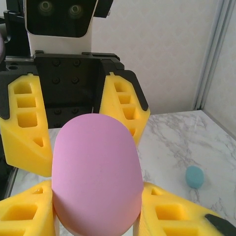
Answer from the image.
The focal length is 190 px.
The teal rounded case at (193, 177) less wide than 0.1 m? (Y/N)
Y
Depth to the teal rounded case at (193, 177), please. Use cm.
48.9
